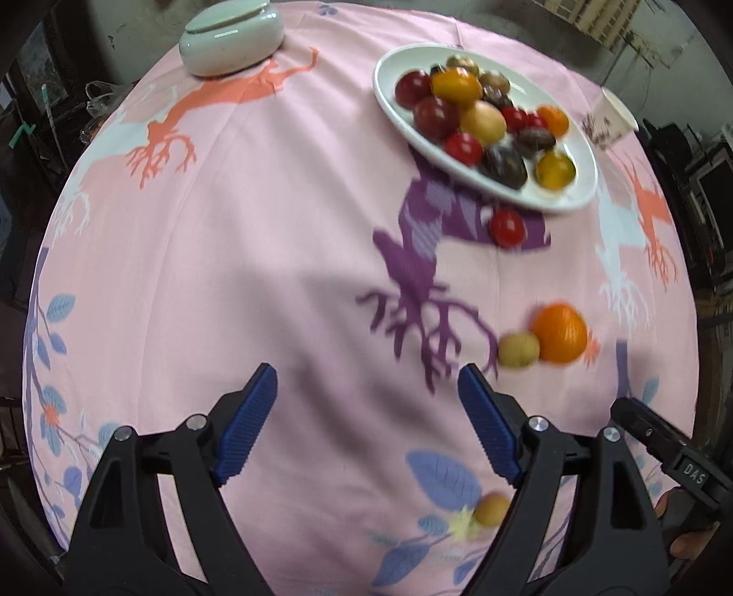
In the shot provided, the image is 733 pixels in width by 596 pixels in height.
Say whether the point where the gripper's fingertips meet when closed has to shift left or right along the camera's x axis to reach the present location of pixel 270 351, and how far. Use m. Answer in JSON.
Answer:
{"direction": "left", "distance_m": 0.060}

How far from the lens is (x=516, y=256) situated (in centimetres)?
20.1

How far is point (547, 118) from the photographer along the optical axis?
0.223 metres

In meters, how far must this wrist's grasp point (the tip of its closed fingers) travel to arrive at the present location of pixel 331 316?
0.053

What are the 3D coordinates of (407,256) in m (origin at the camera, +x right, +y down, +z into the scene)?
(0.028, -0.024, 0.190)

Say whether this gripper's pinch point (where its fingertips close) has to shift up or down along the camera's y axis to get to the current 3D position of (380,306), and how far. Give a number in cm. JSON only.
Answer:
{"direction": "up", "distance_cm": 2.5}

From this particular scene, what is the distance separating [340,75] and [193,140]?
167 millimetres

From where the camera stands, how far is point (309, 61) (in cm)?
24.4

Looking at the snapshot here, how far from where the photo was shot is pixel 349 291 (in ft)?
0.593

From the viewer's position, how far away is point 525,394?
6.80 inches

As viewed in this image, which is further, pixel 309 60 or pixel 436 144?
pixel 309 60

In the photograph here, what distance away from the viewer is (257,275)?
17.7 cm

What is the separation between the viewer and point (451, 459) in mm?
157

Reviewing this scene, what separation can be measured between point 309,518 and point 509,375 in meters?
0.169

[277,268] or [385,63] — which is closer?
[277,268]

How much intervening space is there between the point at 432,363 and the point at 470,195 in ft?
0.452

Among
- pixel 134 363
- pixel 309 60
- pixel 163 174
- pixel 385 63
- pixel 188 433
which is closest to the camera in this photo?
pixel 188 433

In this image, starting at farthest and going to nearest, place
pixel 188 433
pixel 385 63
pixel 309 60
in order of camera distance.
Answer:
pixel 309 60 > pixel 385 63 > pixel 188 433

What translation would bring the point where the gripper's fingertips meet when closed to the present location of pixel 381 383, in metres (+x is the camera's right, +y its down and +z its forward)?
(0.009, 0.022, 0.037)

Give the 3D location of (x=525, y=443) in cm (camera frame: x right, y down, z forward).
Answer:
(4.7, 4.5, 6.5)

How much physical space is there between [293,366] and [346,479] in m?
0.080

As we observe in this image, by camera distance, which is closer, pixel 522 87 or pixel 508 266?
pixel 508 266

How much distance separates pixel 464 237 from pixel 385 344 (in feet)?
0.322

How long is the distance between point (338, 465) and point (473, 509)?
105 mm

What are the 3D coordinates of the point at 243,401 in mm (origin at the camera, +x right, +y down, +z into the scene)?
(-41, 37, 83)

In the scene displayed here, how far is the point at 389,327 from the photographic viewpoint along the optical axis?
0.582 ft

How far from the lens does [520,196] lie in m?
0.175
